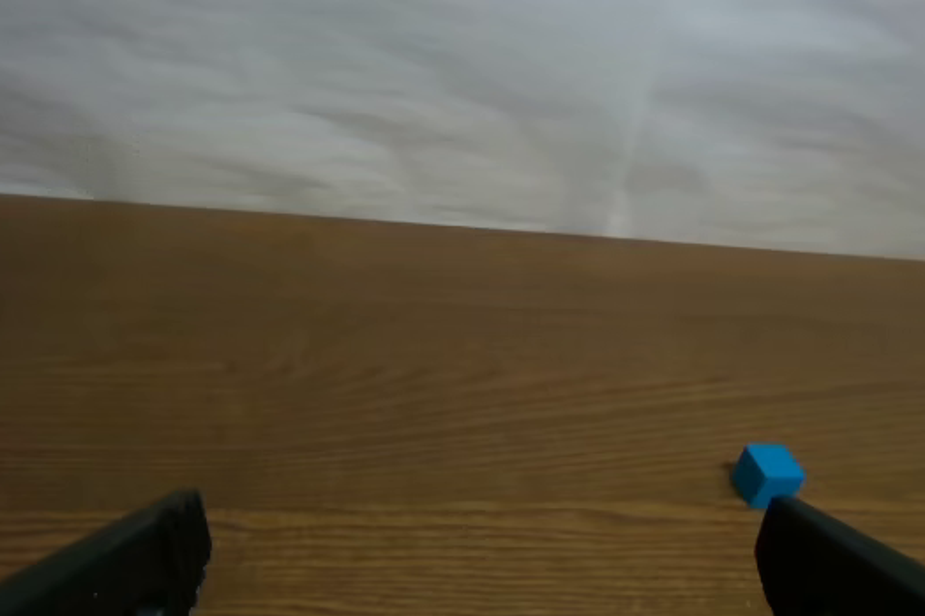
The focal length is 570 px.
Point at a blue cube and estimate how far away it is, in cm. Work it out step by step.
Position in the image: (768, 475)
Edge pixels: (738, 491), (791, 456)
Span in the image = sqrt((791 - 738)^2 + (491 - 456)^2) = 64 px
Actual span: about 3.8 cm
Distance = focal length * actual span / span in the image = 570 * 3.8 / 64 = 33.8 cm
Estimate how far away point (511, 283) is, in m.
0.547
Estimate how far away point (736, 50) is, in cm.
57.3
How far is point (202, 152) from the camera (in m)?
0.566
